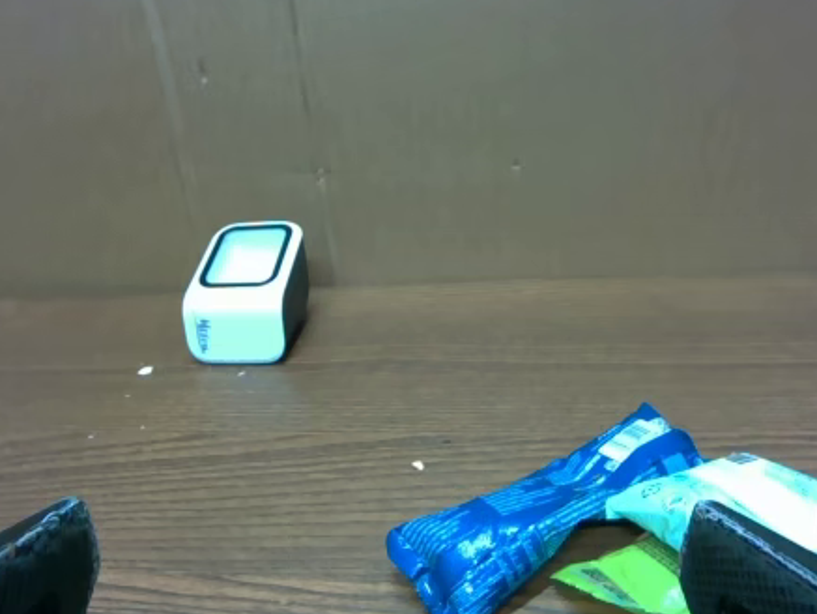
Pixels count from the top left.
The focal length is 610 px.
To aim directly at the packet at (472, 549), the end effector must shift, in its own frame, down.
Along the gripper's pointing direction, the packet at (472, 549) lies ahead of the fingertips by 139 millimetres.
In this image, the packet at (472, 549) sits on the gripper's right.
